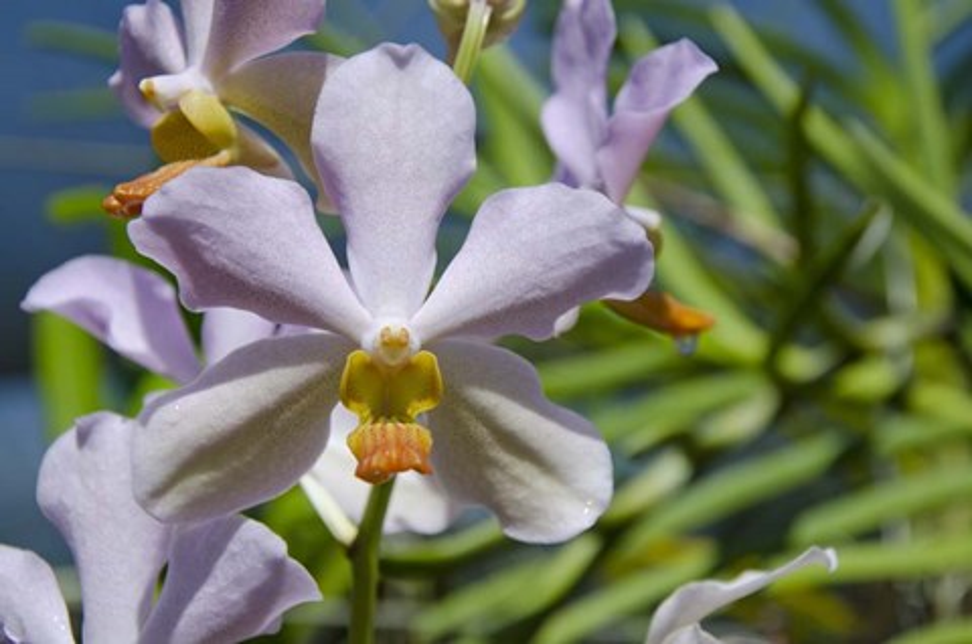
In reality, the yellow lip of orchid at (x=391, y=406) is 1.1cm wide.
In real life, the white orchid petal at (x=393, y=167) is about 3.0cm long.
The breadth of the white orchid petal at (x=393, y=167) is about 1.8cm.
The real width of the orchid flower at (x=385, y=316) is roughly 6.0cm.
